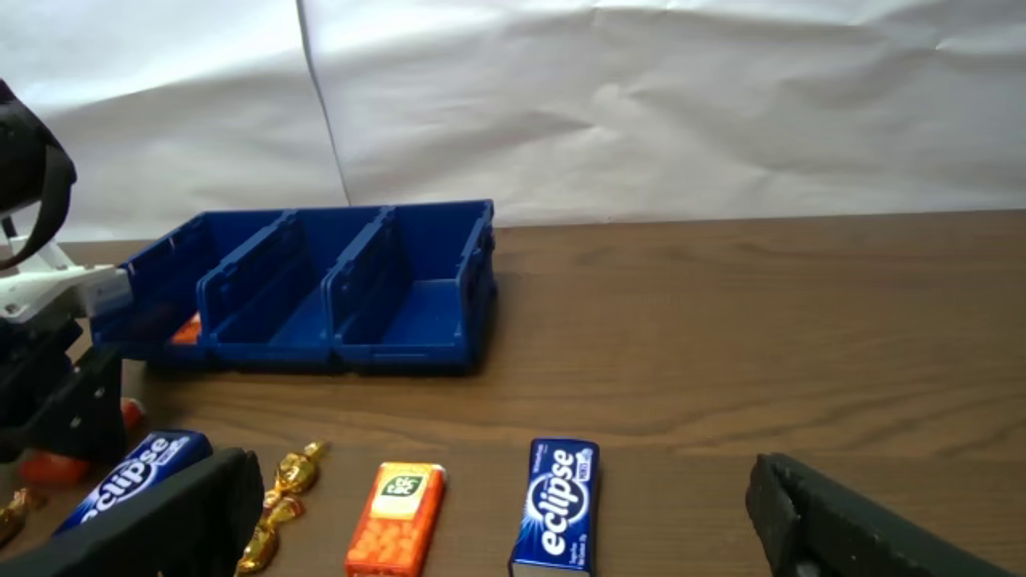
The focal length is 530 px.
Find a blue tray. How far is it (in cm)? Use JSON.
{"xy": [332, 289], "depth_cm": 37.3}
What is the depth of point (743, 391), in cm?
35.3
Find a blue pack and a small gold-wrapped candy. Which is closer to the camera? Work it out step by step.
Blue pack: at (557, 523), depth ≈ 25.2 cm
Small gold-wrapped candy: at (297, 467), depth ≈ 31.5 cm
Compare the depths: 25.2 < 31.5
Answer: blue pack
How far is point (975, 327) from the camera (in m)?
0.391
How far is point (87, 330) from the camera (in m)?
0.501
